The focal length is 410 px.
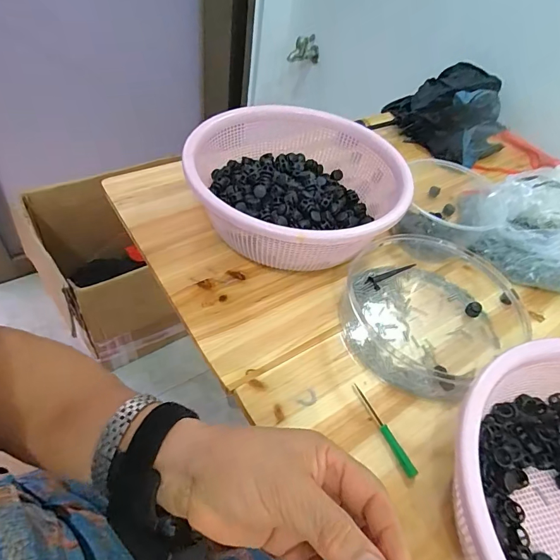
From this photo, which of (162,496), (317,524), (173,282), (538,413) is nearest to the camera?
(317,524)

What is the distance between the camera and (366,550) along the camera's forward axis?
194 millimetres

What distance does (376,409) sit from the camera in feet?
1.337

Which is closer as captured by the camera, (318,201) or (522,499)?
(522,499)

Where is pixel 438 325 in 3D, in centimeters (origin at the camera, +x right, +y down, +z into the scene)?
(19.1, 5.5, 48.7)

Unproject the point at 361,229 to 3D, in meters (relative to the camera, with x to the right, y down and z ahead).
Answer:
(0.087, -0.054, 0.433)

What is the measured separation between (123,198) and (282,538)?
1.576ft

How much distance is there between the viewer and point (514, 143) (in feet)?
2.629

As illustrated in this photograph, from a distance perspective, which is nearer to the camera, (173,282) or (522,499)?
(522,499)

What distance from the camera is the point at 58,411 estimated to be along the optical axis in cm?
26.6

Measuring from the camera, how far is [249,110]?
0.573 m

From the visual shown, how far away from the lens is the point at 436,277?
54.3 centimetres

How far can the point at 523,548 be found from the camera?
0.326m

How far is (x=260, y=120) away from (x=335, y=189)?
0.484 feet

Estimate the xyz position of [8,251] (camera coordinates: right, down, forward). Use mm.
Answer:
(-914, -95, 1365)

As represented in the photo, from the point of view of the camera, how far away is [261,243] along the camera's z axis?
1.479 ft

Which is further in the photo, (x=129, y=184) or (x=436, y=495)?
(x=129, y=184)

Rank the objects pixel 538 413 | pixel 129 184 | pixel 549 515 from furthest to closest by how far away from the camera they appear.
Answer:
pixel 129 184 → pixel 538 413 → pixel 549 515

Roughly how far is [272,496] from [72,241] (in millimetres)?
1276

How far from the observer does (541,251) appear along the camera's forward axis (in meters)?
0.529

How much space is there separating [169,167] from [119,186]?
86mm

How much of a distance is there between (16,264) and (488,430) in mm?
1518

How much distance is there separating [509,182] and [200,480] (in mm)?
595
